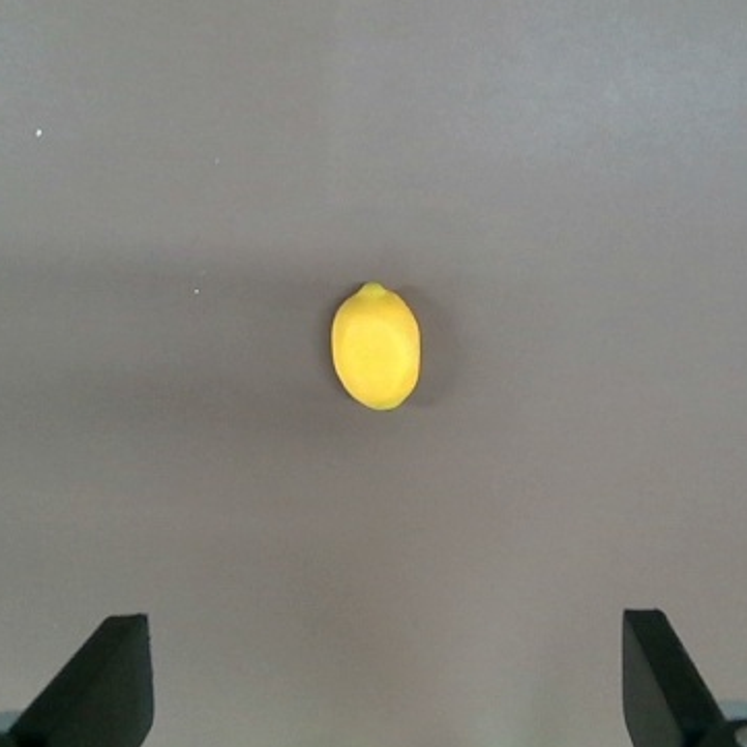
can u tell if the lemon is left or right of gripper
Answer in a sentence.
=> Compared with the jaws, the lemon is off to the left.
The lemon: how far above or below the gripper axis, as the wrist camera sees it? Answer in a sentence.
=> Viewed through the wrist-mounted camera, the lemon is displaced vertically from the gripper's boresight by 1.2 centimeters up.
